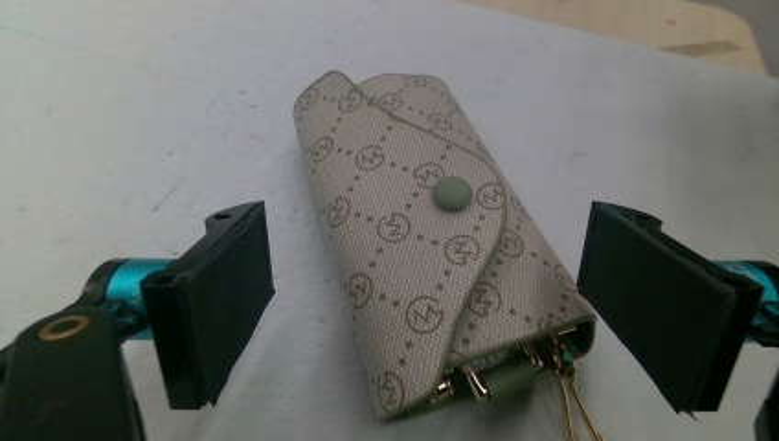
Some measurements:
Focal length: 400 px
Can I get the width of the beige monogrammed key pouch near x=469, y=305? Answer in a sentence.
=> The beige monogrammed key pouch near x=469, y=305 has a width of 5.5 centimetres.
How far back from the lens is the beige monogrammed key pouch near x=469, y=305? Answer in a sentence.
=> The depth of the beige monogrammed key pouch near x=469, y=305 is 9.2 centimetres.
